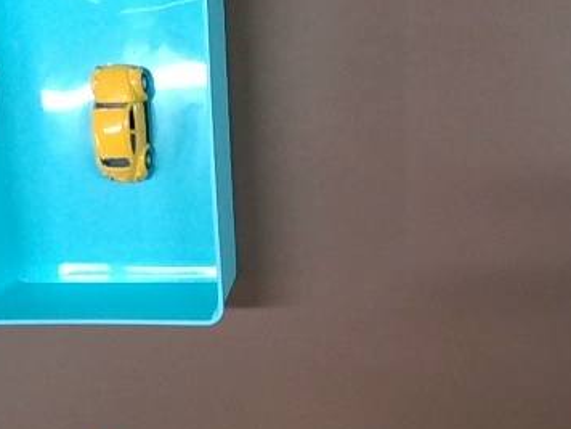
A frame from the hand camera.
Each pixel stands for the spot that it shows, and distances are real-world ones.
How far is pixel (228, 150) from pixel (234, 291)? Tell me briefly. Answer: The estimated distance from pixel (234, 291) to pixel (228, 150) is 0.139m.
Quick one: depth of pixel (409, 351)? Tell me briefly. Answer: In this image, the depth of pixel (409, 351) is roughly 0.602m.
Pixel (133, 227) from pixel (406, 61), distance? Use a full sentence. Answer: The actual distance between pixel (133, 227) and pixel (406, 61) is close to 0.304m.
